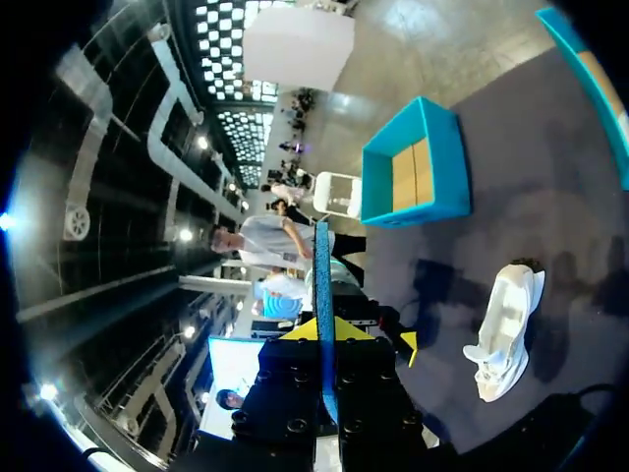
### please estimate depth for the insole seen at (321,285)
0.3 feet

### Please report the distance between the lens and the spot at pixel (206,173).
21.2 feet

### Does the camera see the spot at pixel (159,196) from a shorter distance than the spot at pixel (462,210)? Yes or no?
No

